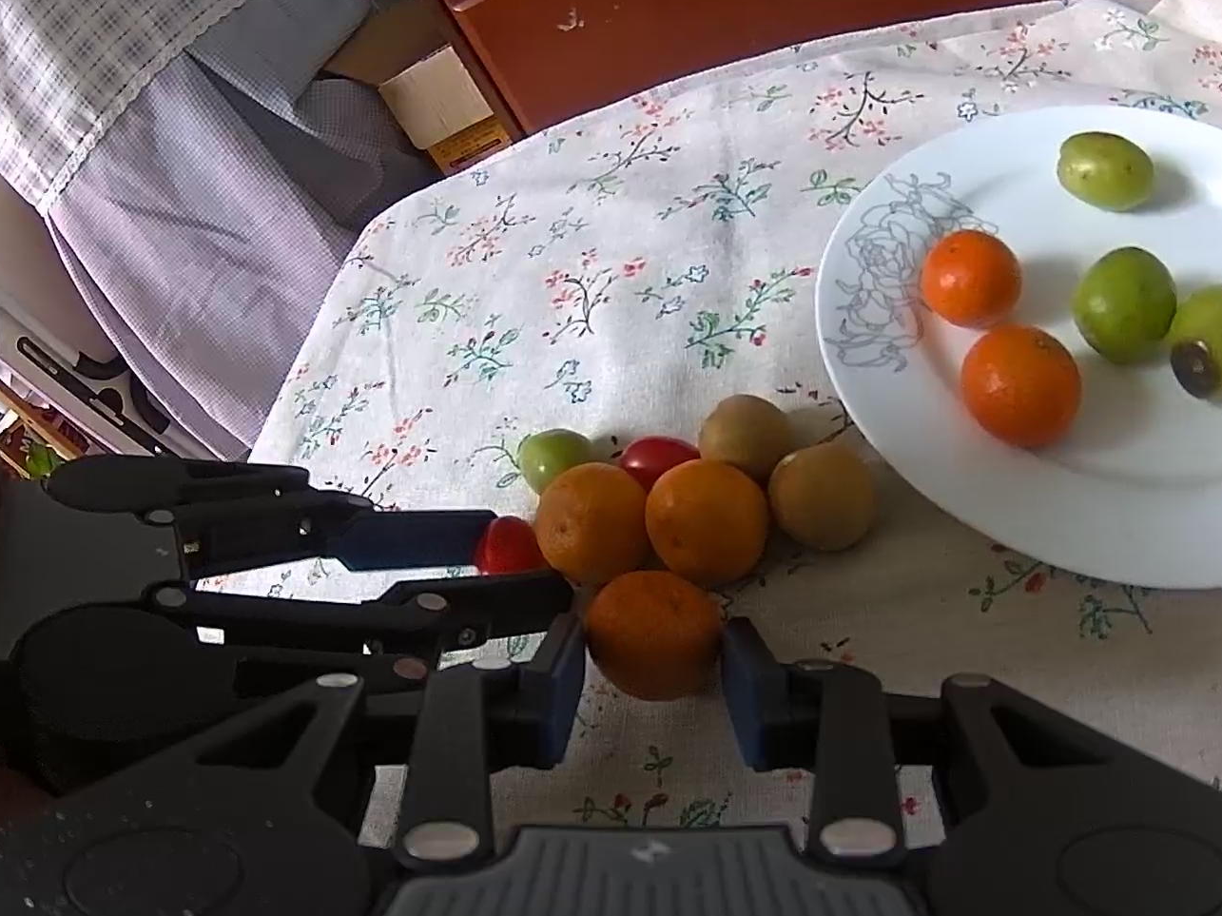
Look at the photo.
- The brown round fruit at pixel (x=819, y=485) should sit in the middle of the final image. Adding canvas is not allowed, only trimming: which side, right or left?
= left
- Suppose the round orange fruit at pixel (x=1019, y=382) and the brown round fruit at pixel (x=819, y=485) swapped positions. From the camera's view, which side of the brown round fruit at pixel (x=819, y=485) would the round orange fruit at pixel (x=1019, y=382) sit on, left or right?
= left
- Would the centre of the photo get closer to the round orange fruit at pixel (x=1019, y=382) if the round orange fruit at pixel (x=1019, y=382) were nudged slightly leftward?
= yes
